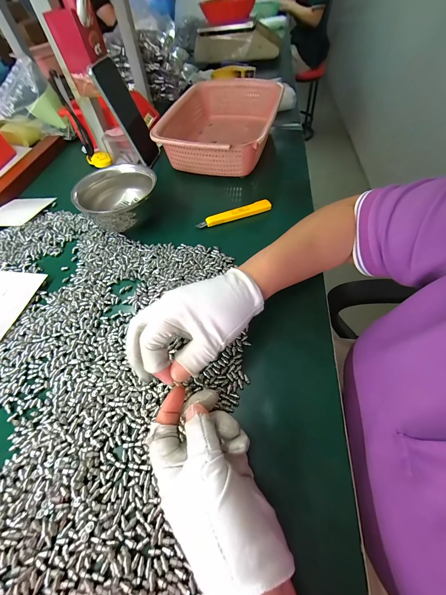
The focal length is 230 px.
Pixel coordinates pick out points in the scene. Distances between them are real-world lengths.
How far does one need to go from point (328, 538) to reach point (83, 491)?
0.205m

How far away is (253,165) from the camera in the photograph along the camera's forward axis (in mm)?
427

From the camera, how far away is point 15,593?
0.558 feet

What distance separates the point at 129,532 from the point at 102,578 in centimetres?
2.9

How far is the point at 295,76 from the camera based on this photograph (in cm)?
184.1

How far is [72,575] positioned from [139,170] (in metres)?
0.469

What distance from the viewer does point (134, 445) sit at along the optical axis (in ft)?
0.713

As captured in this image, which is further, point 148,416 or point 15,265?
point 15,265

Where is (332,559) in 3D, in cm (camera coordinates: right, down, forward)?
(8.2, 19.7, 17.4)

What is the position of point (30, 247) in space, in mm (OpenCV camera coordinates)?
(-314, -82, 377)

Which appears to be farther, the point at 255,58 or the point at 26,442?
the point at 255,58

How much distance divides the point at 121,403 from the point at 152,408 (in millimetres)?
35

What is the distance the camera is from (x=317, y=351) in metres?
0.260

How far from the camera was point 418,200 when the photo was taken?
0.223 metres

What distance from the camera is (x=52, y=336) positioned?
11.31 inches

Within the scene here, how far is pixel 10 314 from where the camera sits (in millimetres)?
307

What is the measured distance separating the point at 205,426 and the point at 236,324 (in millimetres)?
82

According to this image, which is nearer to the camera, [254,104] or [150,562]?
[150,562]

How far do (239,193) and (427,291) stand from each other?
1.144ft

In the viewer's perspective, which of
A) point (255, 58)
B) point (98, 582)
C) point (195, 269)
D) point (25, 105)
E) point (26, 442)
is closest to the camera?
point (98, 582)

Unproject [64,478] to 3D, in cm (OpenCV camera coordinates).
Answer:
(-13.9, 15.8, 20.2)

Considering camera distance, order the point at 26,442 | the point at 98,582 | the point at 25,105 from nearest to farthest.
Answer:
the point at 98,582
the point at 26,442
the point at 25,105

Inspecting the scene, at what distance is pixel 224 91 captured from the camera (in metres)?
0.550
